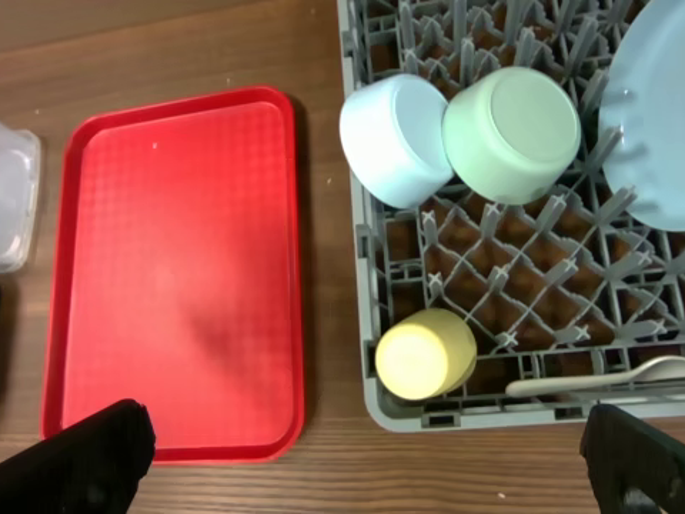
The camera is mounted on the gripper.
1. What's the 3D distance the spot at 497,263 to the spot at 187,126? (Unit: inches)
16 inches
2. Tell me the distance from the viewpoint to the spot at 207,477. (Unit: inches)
19 inches
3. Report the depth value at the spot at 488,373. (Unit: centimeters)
42 centimeters
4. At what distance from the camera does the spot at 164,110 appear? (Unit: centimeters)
57 centimeters
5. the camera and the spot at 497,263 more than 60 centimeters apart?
No
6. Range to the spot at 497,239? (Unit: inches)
18 inches
